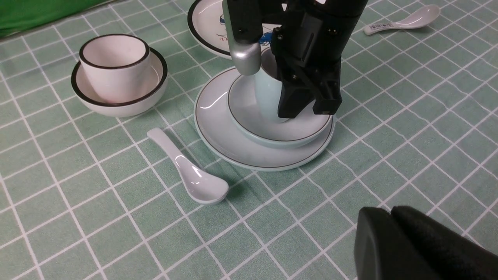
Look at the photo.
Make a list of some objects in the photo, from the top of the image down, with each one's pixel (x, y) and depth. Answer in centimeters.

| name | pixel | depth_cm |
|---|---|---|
| white ceramic spoon | [425, 15] | 59.6 |
| white plate | [206, 20] | 57.6 |
| white cup with black rim | [116, 66] | 44.1 |
| white bowl | [156, 82] | 43.7 |
| white plate | [244, 109] | 44.5 |
| white plate | [213, 123] | 44.6 |
| white ceramic spoon | [204, 188] | 39.1 |

